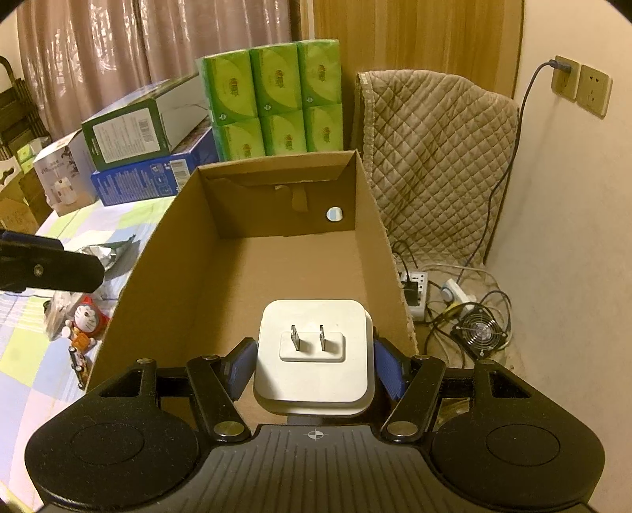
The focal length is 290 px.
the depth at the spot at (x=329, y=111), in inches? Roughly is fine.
Approx. 20in.
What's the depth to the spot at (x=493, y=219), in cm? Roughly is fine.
Approx. 71cm.
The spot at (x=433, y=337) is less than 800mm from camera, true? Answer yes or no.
Yes.
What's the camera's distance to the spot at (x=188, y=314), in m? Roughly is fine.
Approx. 0.32m.
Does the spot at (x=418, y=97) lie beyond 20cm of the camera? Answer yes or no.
Yes.
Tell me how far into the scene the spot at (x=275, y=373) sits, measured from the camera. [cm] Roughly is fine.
Approx. 12cm.
